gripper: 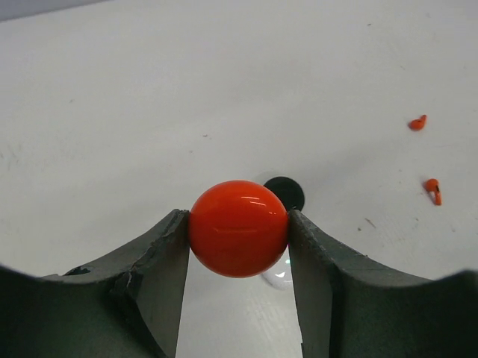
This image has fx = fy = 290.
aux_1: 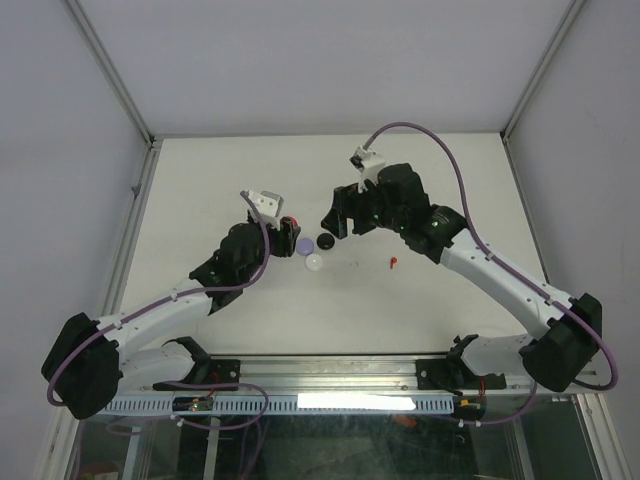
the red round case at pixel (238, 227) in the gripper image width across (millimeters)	45
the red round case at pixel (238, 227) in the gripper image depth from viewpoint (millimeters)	129
